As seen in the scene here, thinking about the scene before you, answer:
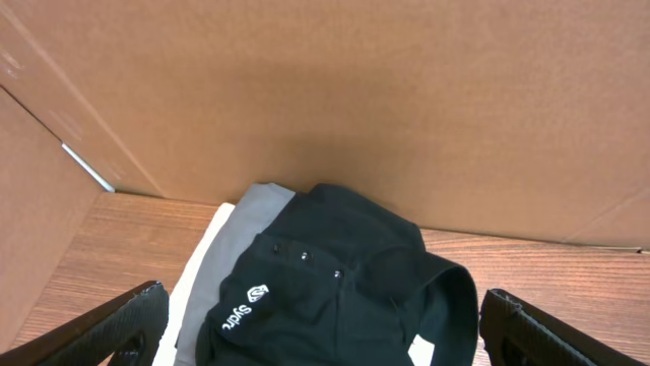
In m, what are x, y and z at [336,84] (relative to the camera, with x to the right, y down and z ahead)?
(0.010, -0.094, 0.313)

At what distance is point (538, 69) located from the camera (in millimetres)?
275

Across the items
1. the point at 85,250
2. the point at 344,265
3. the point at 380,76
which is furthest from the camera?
the point at 85,250

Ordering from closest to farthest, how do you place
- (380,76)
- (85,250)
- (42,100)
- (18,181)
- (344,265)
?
(380,76) < (344,265) < (42,100) < (18,181) < (85,250)

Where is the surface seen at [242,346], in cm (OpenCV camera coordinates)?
(-7.6, 14.7, 29.8)

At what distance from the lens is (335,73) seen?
0.993 feet

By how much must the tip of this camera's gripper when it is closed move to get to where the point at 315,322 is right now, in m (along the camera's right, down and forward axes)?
(-0.009, 0.098, 0.218)

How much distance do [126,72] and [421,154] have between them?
0.329 meters

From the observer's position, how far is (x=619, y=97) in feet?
0.949

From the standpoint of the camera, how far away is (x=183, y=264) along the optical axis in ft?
1.685

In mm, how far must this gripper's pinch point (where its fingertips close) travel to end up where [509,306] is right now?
49

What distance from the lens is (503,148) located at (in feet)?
1.190

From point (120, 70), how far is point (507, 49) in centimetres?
36.1

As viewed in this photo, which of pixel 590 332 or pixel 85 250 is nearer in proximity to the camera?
pixel 590 332

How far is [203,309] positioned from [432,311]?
24.1 cm

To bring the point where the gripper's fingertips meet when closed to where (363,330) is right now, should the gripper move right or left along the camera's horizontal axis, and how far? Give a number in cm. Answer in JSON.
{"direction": "right", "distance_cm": 3.7}

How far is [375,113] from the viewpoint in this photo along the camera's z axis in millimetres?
339

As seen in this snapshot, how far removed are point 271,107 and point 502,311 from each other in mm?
306

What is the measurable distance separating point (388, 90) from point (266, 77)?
4.61 inches

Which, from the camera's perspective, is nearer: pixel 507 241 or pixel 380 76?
pixel 380 76

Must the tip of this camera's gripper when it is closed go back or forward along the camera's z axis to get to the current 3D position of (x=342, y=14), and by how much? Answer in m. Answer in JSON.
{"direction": "forward", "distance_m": 0.159}

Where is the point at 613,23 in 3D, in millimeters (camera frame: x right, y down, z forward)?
(208, -116, 236)

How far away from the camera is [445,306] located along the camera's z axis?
1.105ft

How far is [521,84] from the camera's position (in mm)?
289

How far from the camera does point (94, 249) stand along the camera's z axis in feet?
1.732

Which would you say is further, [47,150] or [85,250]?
[85,250]

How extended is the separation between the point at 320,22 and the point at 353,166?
197 mm
